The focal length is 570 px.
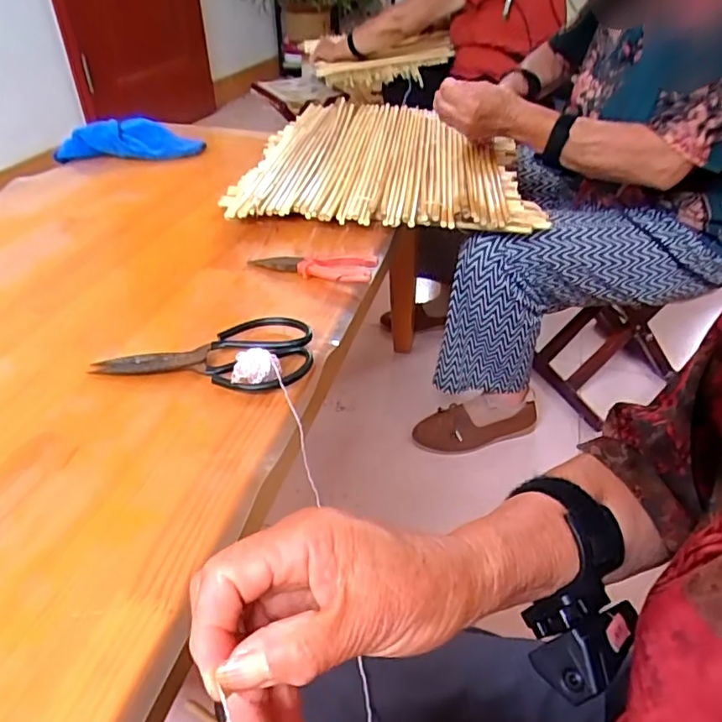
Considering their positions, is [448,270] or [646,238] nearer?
[646,238]

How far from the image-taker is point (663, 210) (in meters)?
0.803

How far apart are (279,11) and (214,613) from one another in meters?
2.538

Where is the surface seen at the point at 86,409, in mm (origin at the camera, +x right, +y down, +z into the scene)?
(-233, 41, 479)

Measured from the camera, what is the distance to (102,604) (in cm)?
34.5

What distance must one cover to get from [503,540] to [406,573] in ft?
0.217

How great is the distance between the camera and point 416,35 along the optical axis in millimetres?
1435

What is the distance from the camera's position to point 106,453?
442 mm

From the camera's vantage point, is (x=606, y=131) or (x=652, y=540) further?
(x=606, y=131)

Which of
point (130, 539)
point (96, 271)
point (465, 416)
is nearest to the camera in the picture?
point (130, 539)

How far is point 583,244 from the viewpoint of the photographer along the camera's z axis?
2.523 feet

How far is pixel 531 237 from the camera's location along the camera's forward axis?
2.450ft

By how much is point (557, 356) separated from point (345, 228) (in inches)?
25.03

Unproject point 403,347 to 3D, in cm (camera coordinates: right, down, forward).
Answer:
(9.3, -3.0, 123.8)

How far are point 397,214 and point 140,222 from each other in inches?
13.17

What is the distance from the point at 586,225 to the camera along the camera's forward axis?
0.778 meters

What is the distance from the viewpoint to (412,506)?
3.092 feet

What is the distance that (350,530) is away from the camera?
22.1 cm

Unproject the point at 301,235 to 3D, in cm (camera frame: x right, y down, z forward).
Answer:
(-7.7, -16.4, 73.7)

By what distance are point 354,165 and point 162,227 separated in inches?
11.64

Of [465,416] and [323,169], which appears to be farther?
[465,416]

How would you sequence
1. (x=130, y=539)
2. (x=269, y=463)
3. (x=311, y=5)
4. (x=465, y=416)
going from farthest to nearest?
(x=311, y=5) → (x=465, y=416) → (x=269, y=463) → (x=130, y=539)

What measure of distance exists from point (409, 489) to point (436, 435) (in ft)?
0.371
